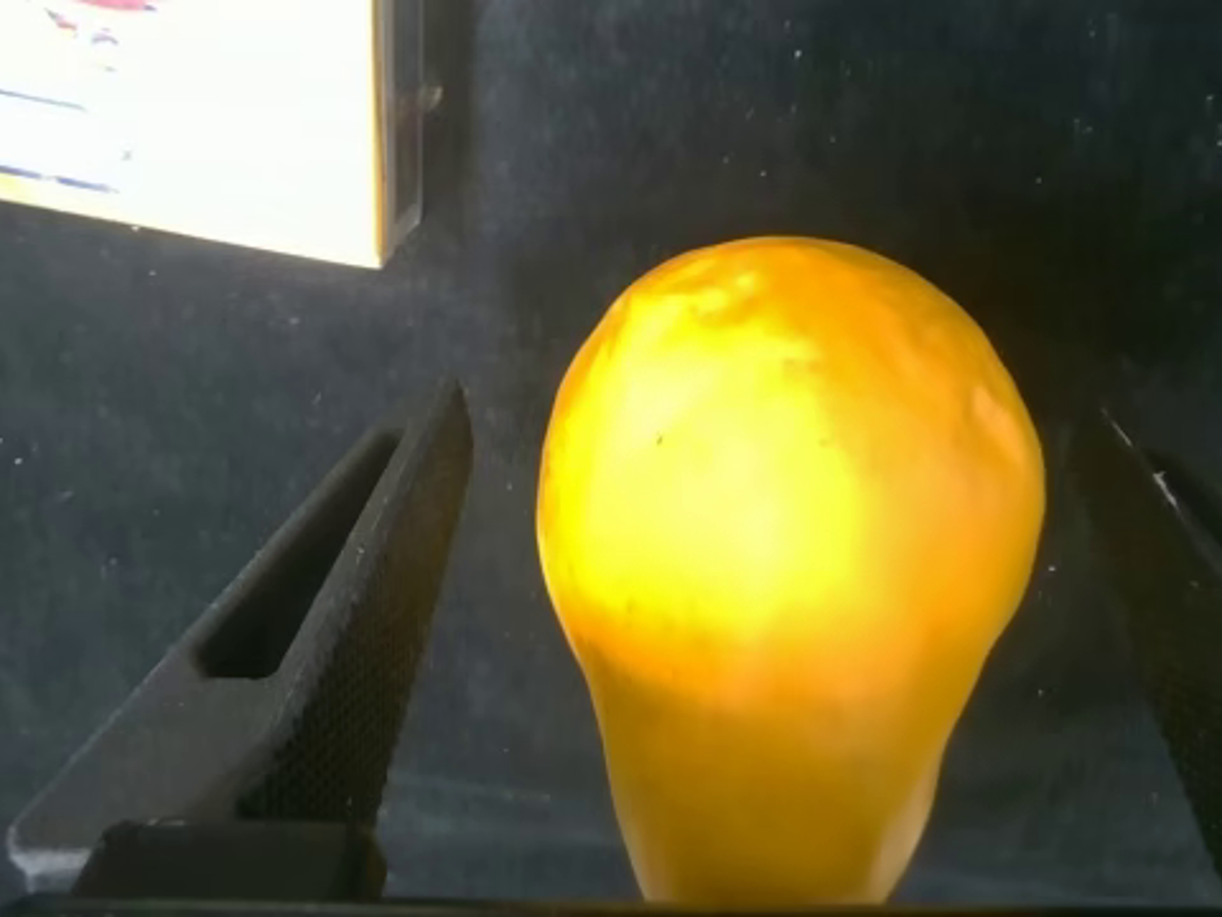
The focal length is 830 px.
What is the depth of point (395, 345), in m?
0.13
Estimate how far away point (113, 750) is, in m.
0.07
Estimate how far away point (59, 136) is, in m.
0.10
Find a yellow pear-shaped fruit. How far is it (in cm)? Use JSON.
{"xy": [793, 548], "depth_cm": 8.3}
